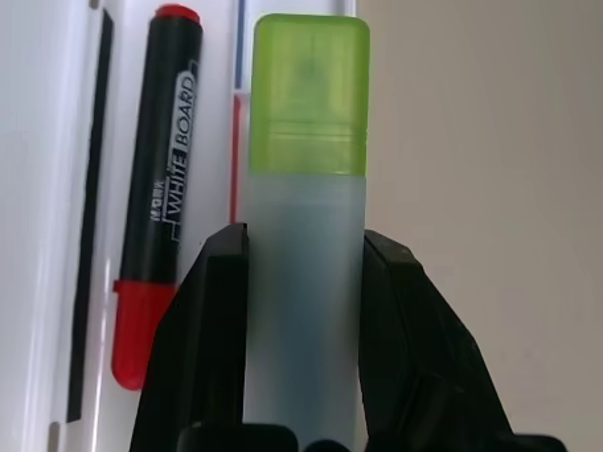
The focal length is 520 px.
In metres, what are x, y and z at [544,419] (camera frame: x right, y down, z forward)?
(0.070, 0.056, 0.155)

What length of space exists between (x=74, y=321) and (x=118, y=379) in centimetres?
2.4

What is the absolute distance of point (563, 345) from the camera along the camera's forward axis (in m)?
0.159

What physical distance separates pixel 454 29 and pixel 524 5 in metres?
0.024

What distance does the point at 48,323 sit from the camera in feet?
0.516

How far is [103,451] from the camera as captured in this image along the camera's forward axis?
0.516ft

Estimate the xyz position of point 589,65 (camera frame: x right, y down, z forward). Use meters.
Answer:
(0.093, -0.052, 0.174)

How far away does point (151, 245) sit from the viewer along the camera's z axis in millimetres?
159

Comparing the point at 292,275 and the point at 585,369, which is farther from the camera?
the point at 585,369

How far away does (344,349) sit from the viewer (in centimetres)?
11.0

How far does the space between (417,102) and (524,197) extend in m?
0.046

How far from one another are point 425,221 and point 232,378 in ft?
0.353

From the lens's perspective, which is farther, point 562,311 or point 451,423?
point 562,311

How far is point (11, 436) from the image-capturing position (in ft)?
0.480

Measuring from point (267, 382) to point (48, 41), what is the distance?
0.134m

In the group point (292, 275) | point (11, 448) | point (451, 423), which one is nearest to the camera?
point (451, 423)

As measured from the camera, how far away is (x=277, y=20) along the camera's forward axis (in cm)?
10.6

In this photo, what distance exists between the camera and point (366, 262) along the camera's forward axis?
0.110 m

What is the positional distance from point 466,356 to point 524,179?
0.336 ft

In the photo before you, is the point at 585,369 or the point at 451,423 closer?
the point at 451,423

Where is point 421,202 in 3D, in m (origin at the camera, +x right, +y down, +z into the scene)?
(0.038, -0.007, 0.170)

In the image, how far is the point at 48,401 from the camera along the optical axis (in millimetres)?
155

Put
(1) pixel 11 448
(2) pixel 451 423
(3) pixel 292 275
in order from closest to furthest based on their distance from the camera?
(2) pixel 451 423
(3) pixel 292 275
(1) pixel 11 448
